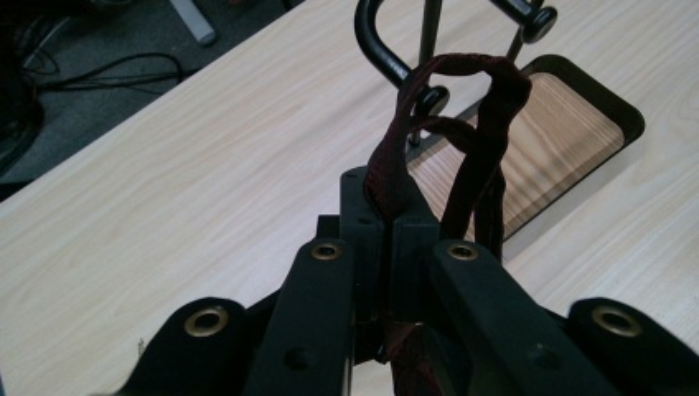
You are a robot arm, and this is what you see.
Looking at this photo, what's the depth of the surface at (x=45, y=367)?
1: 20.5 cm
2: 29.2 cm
2

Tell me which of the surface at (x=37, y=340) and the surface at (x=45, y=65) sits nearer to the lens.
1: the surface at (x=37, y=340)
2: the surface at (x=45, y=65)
1

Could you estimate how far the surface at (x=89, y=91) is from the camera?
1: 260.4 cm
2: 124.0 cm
2

